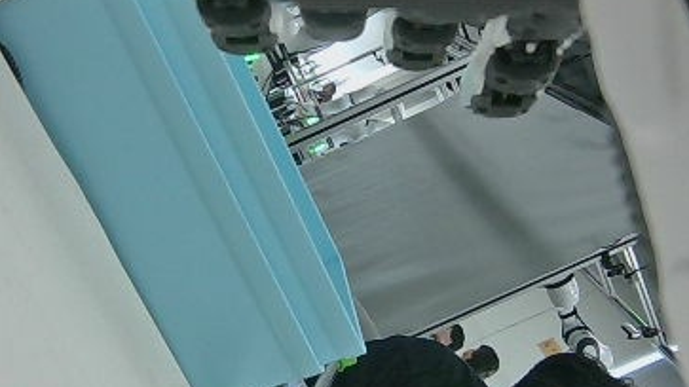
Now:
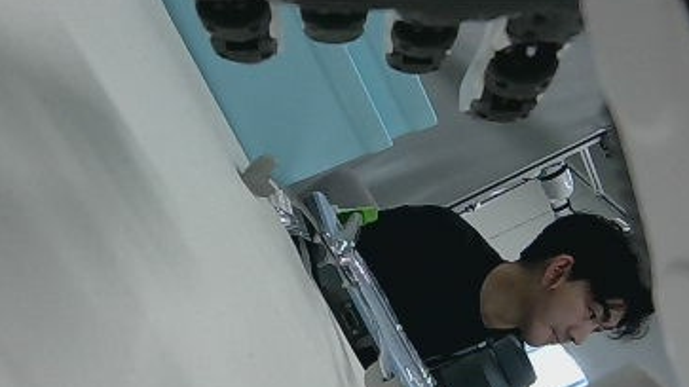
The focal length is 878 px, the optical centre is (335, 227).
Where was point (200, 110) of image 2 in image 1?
[130, 361]
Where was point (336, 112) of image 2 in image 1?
[270, 341]
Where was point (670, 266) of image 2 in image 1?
on the gripper
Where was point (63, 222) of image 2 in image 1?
out of view
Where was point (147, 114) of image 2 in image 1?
out of view
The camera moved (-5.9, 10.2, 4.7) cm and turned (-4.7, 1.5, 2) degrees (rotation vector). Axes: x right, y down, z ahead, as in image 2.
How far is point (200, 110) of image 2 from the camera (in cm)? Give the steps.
Same point in image 1: (130, 361)
Lens distortion: small
Without the rotation = (130, 361) rotated by (4.7, -1.5, -2) degrees = (111, 296)
Parallax in y = 296 - 110 = 186 px
Pixels from centre = 296 - 227 = 69 px
Depth = (focal length * move down - pixels from centre * move ahead) / parallax = (878 * 10.2 - 69 * 4.7) / 186 = (8955.6 - 324.3) / 186 = 8631.3 / 186 = 46.4 cm
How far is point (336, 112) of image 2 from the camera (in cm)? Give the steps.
Same point in image 1: (270, 341)
Lens distortion: small
Without the rotation = (270, 341) rotated by (4.7, -1.5, -2) degrees = (250, 271)
Parallax in y = 271 - 112 = 159 px
Pixels from centre = 271 - 227 = 44 px
Depth = (focal length * move down - pixels from centre * move ahead) / parallax = (878 * 10.2 - 44 * 4.7) / 159 = (8955.6 - 206.8) / 159 = 8748.8 / 159 = 55.0 cm
